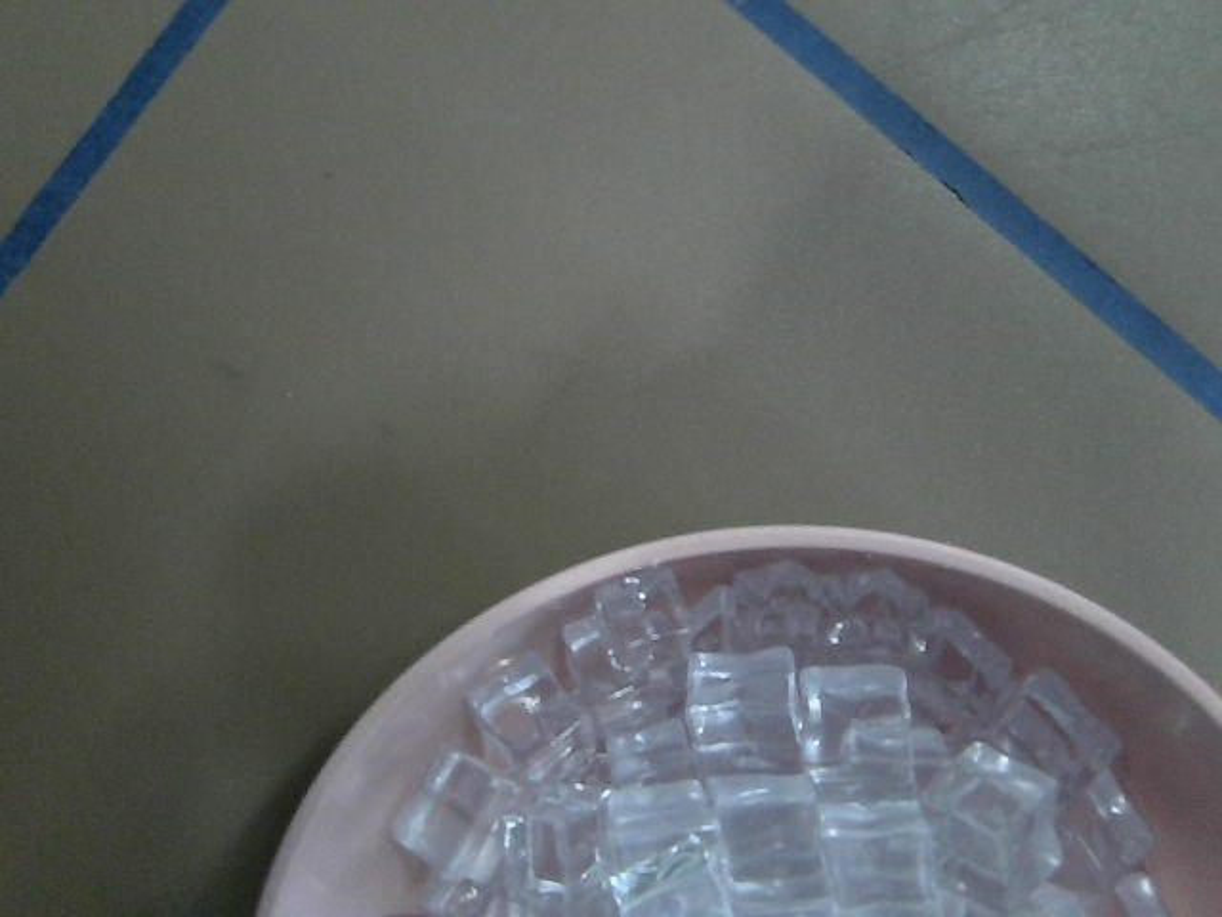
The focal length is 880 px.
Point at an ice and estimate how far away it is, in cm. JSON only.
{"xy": [739, 696], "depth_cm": 19.6}
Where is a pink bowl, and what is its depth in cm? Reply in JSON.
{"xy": [340, 868], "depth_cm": 18.5}
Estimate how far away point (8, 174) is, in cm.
25.3
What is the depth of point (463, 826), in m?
0.21
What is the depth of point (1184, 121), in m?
0.23
